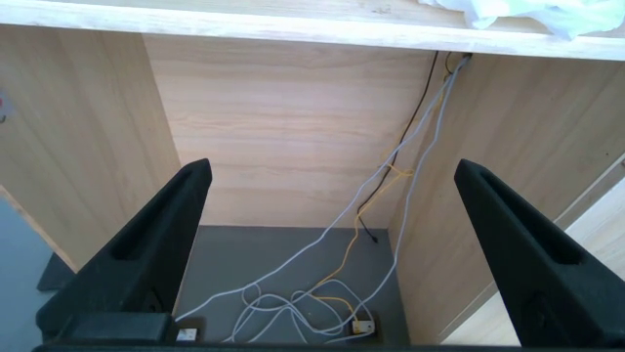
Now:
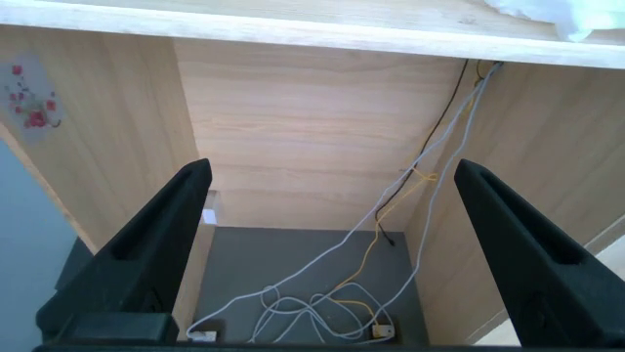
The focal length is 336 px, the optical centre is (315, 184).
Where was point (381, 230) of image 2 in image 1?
[363, 227]
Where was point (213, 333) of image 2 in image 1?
[193, 331]
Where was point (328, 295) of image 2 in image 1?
[309, 292]
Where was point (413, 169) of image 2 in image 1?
[389, 165]
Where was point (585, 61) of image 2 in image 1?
[490, 48]
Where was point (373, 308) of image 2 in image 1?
[353, 304]
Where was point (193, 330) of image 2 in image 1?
hidden
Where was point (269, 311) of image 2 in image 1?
[249, 308]
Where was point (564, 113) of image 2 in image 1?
[523, 106]
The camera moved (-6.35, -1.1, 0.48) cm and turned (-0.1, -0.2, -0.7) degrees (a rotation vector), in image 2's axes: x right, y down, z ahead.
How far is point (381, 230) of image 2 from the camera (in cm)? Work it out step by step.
Match in image 1: (363, 227)
Lens distortion: small
With the camera's turn undone = (363, 227) rotated by (0.1, 0.2, 0.7) degrees = (364, 227)
Parallax in x = 364 − 381 = -17 px
Pixels from centre = 364 − 315 = 49 px
Depth = (focal length × move right − pixels from centre × move ahead) ÷ parallax = (336 × (-6.35) − 49 × 0.48) ÷ (-17) = (-2133.6 − 23.52) ÷ (-17) = -2157.12 ÷ (-17) = 126.9 cm
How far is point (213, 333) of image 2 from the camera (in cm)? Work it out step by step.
Match in image 1: (193, 331)
Lens distortion: small
With the camera's turn undone = (193, 331) rotated by (0.1, 0.2, 0.7) degrees = (193, 329)
Parallax in x = 193 − 213 = -20 px
Pixels from centre = 193 − 315 = -122 px
Depth = (focal length × move right − pixels from centre × move ahead) ÷ parallax = (336 × (-6.35) − (-122) × 0.48) ÷ (-20) = (-2133.6 − (-58.56)) ÷ (-20) = -2075.04 ÷ (-20) = 103.8 cm
